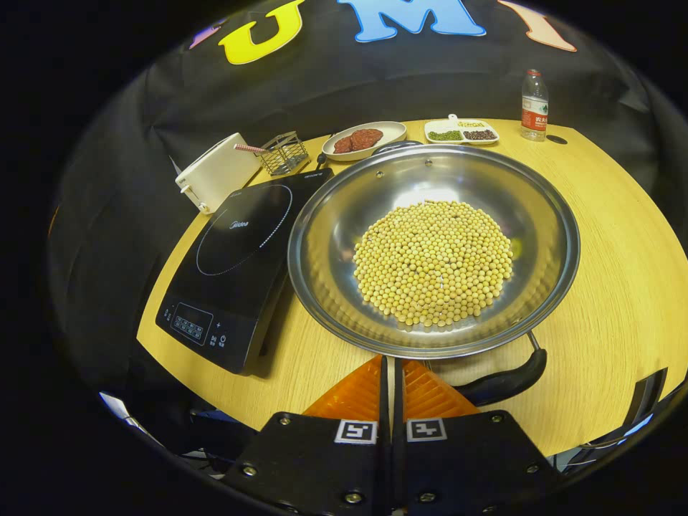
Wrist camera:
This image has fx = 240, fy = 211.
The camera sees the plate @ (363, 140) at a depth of 19 inches.
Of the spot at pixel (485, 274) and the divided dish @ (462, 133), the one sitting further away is the divided dish @ (462, 133).
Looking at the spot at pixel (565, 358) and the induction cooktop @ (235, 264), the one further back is the induction cooktop @ (235, 264).
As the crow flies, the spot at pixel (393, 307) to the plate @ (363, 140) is 18 inches.
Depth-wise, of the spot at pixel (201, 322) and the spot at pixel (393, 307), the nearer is the spot at pixel (393, 307).
